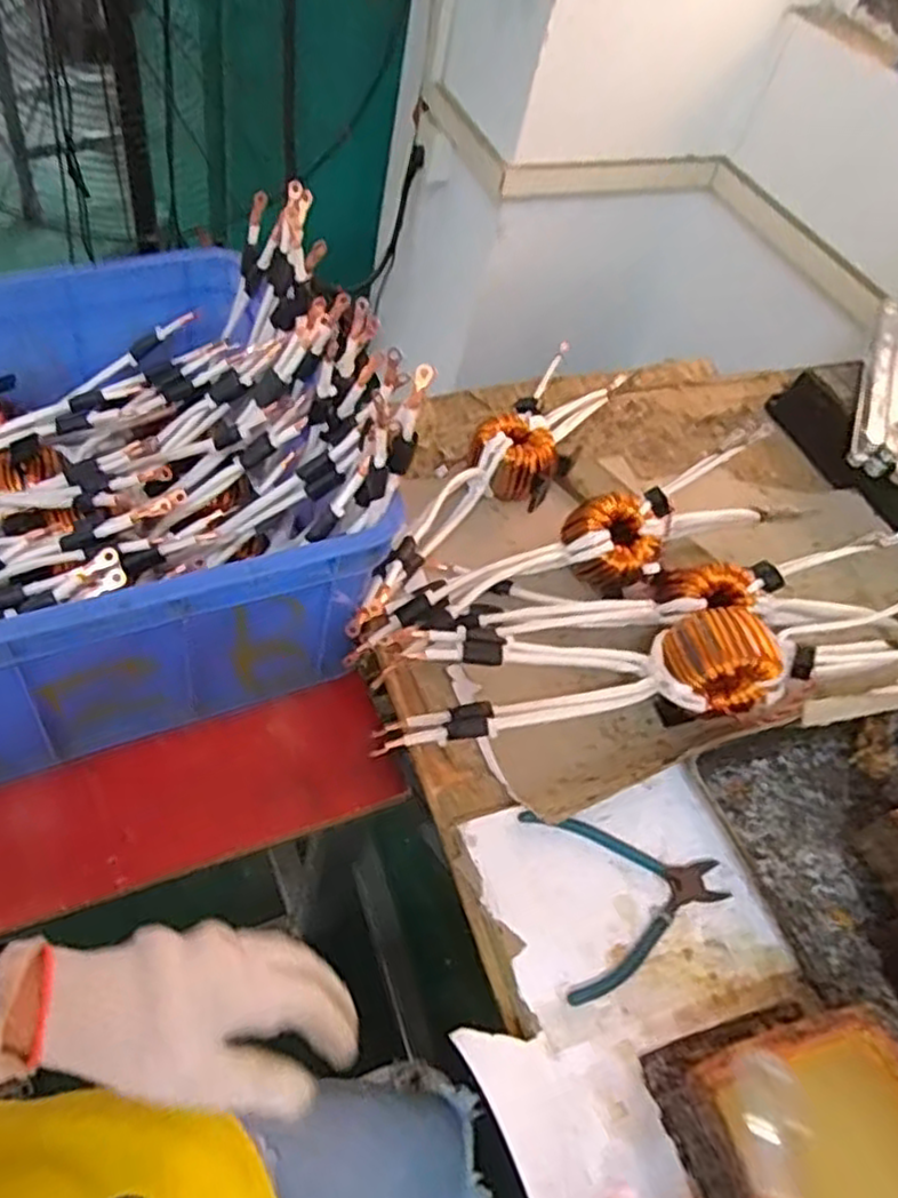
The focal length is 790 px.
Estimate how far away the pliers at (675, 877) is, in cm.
55.5
